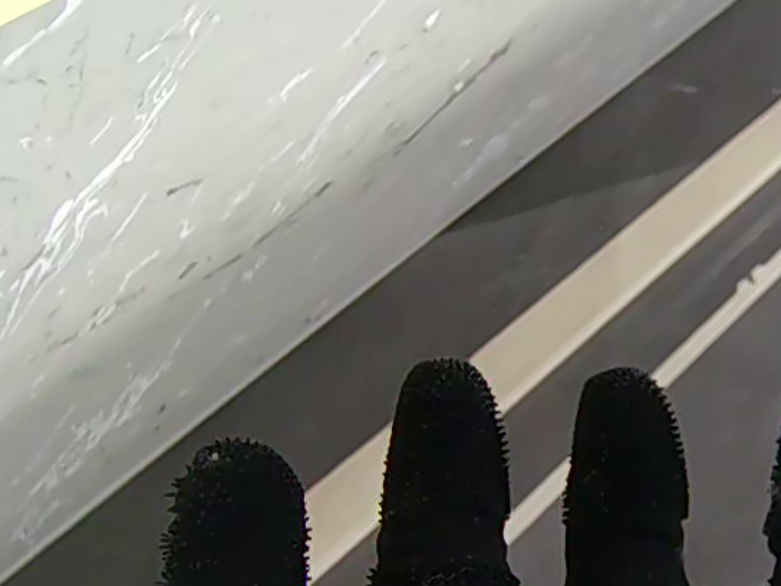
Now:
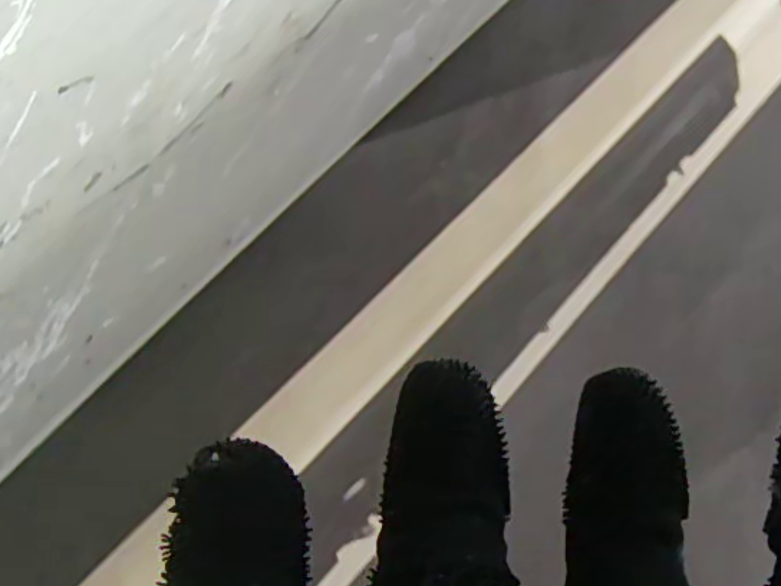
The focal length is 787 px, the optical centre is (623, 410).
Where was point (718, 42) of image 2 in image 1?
out of view
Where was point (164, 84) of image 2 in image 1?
[266, 184]
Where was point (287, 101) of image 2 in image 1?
[379, 196]
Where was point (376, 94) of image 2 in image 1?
[464, 189]
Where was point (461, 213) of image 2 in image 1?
[532, 306]
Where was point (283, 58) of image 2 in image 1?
[381, 159]
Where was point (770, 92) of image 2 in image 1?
out of view
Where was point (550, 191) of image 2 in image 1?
[621, 291]
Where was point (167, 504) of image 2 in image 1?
hidden
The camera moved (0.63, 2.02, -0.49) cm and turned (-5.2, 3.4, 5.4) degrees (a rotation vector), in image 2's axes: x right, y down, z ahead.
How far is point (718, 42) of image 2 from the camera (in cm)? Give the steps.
In image 1: out of view, so can't triangulate
Depth by eye: about 61.8 cm
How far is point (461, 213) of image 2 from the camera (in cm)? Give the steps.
In image 1: (532, 306)
Lens distortion: small
With the camera's turn undone = (532, 306) rotated by (5.2, -3.4, -5.4) degrees = (469, 243)
Parallax in y = 243 - 213 = 30 px
Pixels from centre = 243 - 410 = -167 px
Depth = (focal length * move down - pixels from centre * move ahead) / parallax = (787 * 2.02 - (-167) * (-0.49)) / 30 = (1589.74 - 81.83) / 30 = 1507.91 / 30 = 50.3 cm
